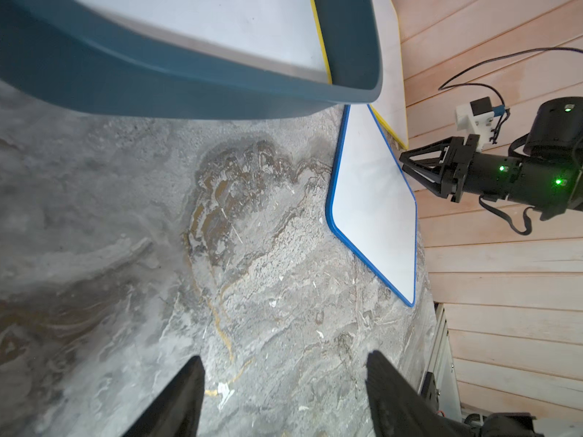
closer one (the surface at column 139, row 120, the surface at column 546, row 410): The surface at column 139, row 120.
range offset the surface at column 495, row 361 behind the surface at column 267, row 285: 42.4 cm.
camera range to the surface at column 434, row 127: 56.2 cm.
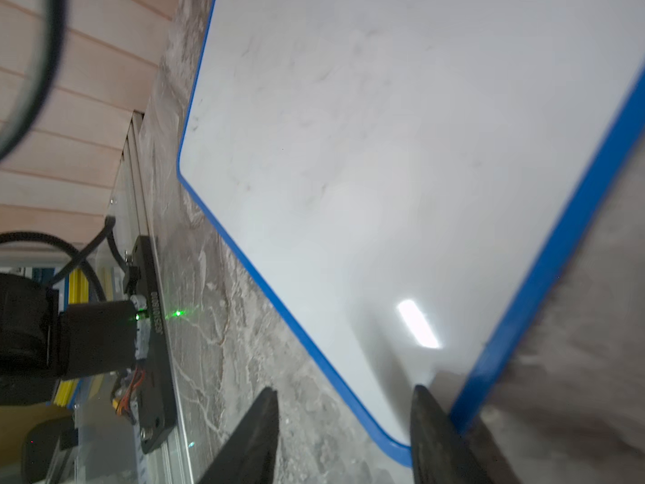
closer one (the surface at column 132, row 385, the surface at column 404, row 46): The surface at column 404, row 46.
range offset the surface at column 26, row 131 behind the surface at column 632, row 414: 36.7 cm.
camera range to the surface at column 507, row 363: 8.2 cm.
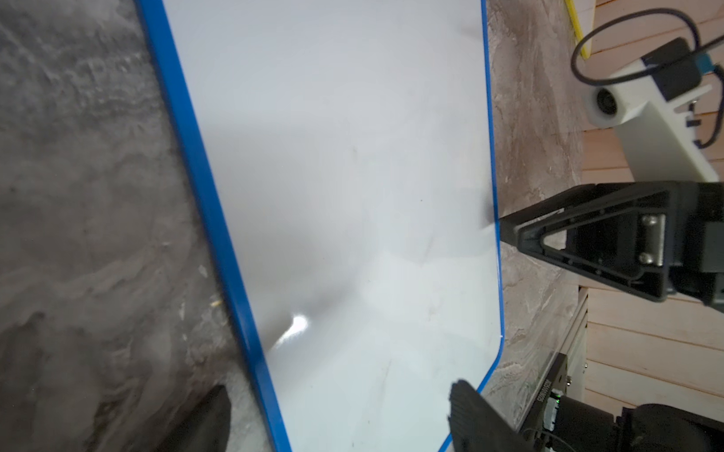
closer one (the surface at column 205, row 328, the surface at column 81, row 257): The surface at column 81, row 257.
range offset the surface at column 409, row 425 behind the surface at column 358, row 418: 3.2 cm.
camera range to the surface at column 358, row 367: 13.9 cm.
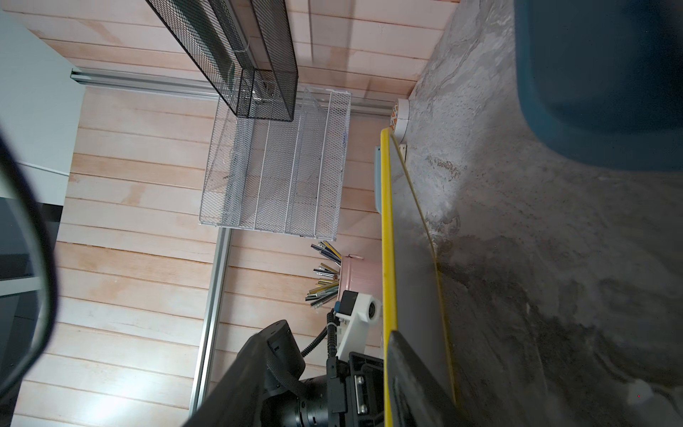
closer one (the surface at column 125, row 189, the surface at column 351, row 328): The surface at column 351, row 328.
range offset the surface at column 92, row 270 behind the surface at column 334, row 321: 35.9 cm.
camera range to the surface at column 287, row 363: 27.2 cm.
